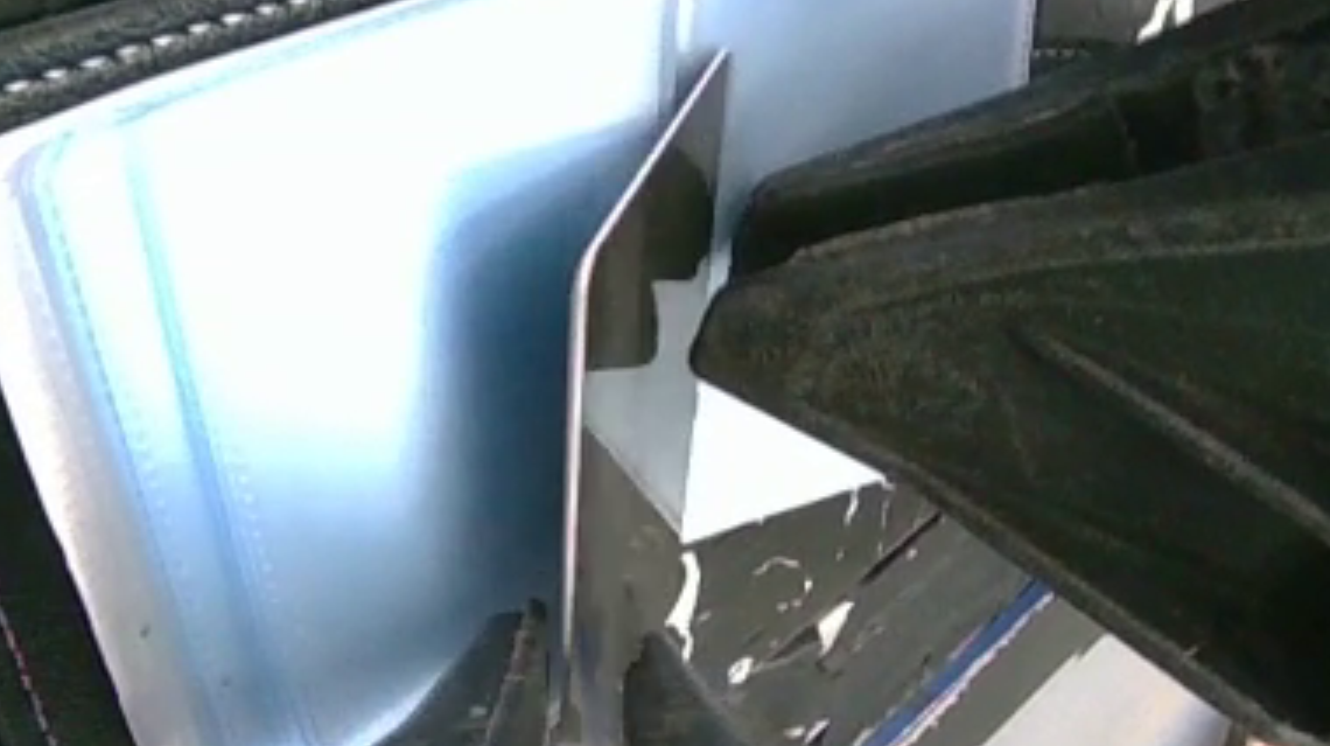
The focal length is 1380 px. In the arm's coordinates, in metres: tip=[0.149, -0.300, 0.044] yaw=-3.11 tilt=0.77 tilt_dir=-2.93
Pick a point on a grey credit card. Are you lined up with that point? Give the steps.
Grey credit card: pixel (642, 278)
Going straight down, the gripper lands at: (440, 530)
Error right in the picture ≈ 0.027 m
Error up in the picture ≈ 0.026 m
Picture right, in the arm's axes = (cos(yaw), sin(yaw)) = (cos(-3.11), sin(-3.11)) = (-1.000, -0.032)
Picture up, in the arm's axes = (-sin(yaw), cos(yaw)) = (0.032, -1.000)
Move = error right × picture right + error up × picture up = 0.027 × (-1.000, -0.032) + 0.026 × (0.032, -1.000) = (-0.026, -0.027) m
New position = tip + move = (0.149, -0.300) + (-0.026, -0.027) = (0.123, -0.327) m
Distance to move = √((-0.026)² + (-0.027)²) = 0.037 m
Lined up (within 0.02 m)? 0.037 ≥ 0.02, so no
